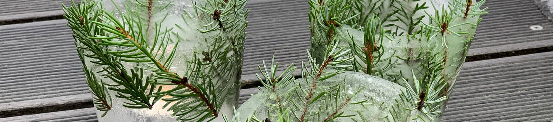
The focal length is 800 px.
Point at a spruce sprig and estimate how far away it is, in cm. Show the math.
Position in the image: (372, 51)
Edge pixels: (367, 18), (377, 76)
Size in pixels = sqrt((377 - 367)^2 + (76 - 18)^2) = 59 px
True size ≈ 5.7 cm
Distance = focal length * true size / size in pixels = 800 * 5.7 / 59 = 77.3 cm
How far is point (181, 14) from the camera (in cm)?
87.2
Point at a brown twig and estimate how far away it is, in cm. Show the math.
Position in the image: (182, 82)
Edge pixels: (115, 27), (217, 114)
Size in pixels = sqrt((217 - 115)^2 + (114 - 27)^2) = 134 px
True size ≈ 12.8 cm
Distance = focal length * true size / size in pixels = 800 * 12.8 / 134 = 76.4 cm
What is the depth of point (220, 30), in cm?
82.2
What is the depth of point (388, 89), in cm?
72.6
